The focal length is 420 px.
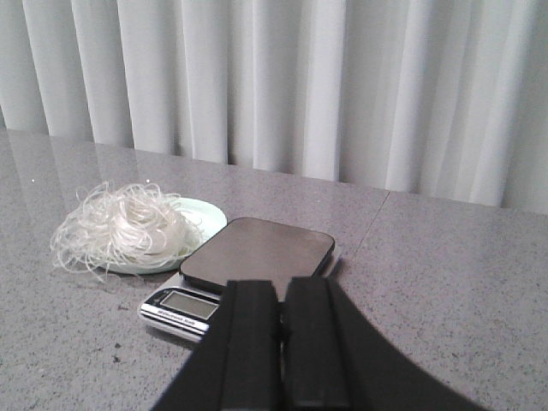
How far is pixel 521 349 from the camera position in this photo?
1.278 feet

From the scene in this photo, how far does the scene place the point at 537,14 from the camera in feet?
1.91

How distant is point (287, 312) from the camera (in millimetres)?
95

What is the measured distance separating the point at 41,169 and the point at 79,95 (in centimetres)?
30.2

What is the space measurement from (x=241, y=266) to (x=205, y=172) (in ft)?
1.22

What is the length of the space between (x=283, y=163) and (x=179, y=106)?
26.0cm

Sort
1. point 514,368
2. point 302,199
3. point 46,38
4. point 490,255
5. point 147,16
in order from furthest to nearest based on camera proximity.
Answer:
1. point 46,38
2. point 147,16
3. point 302,199
4. point 490,255
5. point 514,368

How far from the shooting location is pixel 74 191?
0.70 m

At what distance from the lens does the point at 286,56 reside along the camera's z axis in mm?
766

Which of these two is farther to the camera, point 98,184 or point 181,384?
point 98,184

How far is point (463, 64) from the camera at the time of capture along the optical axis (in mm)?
657

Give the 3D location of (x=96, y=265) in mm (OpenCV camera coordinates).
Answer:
(-201, 80, 488)

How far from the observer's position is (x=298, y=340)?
3.32 inches

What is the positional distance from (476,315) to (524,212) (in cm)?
29.8

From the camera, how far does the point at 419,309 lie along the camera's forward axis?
1.449 ft

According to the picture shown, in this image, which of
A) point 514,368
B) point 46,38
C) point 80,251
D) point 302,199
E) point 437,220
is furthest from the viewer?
point 46,38

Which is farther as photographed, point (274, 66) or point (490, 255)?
point (274, 66)

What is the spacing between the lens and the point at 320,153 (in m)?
0.79

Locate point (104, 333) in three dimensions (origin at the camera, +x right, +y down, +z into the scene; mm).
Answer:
(-160, 132, 406)

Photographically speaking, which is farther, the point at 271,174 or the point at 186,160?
the point at 186,160

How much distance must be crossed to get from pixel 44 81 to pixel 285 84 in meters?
0.60

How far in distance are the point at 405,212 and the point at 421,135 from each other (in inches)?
5.91

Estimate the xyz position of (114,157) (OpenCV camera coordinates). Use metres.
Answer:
(-0.321, -0.079, 0.865)
